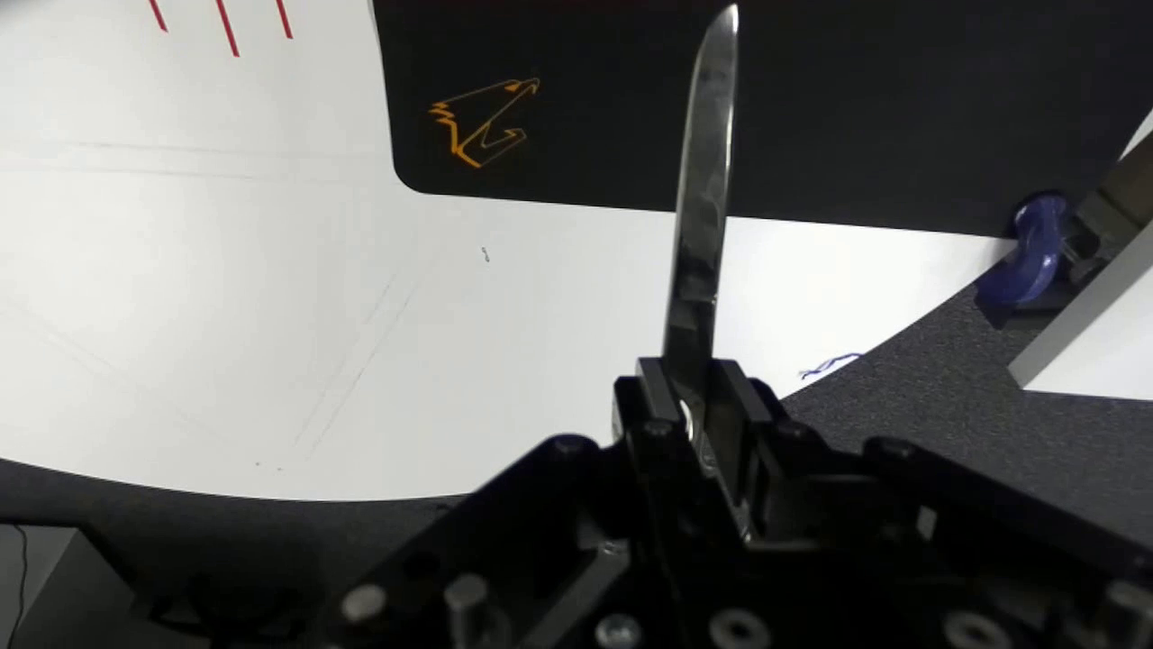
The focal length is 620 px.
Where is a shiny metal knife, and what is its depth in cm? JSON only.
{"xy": [703, 192], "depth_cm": 15.1}
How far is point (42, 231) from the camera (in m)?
0.401
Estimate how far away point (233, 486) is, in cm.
62.3
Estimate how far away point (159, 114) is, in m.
0.346
